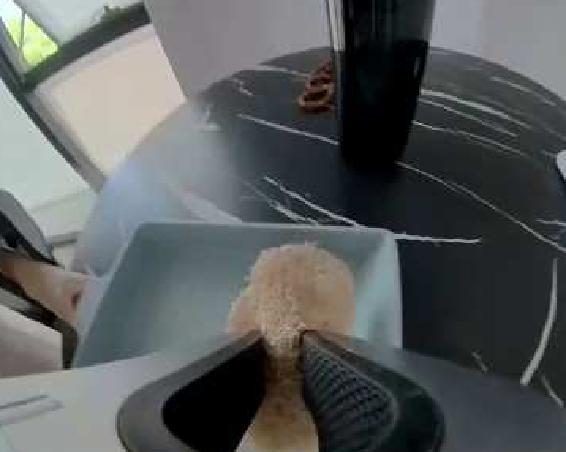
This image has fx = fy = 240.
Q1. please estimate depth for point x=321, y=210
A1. 20.3 cm.

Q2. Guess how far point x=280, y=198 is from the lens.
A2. 21.9 cm.

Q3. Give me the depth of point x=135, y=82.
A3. 88.2 cm.

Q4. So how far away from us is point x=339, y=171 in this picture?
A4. 22.5 cm.

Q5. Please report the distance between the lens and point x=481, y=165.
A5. 19.8 cm.

